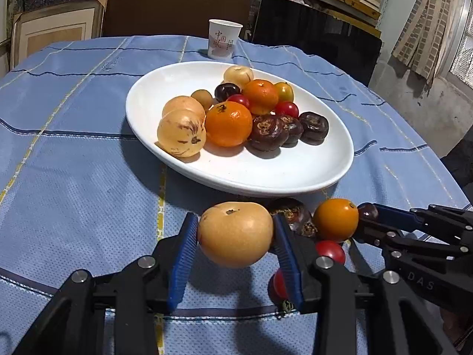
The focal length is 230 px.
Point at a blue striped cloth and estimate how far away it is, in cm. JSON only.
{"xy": [70, 178], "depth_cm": 16.3}
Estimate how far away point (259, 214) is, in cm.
11.3
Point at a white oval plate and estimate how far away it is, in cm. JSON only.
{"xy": [275, 174], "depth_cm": 21.1}
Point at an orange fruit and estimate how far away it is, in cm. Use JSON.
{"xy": [335, 220], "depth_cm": 15.7}
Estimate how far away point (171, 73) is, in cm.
28.1
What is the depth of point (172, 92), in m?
0.274
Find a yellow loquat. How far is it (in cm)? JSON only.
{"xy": [235, 234], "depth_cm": 10.4}
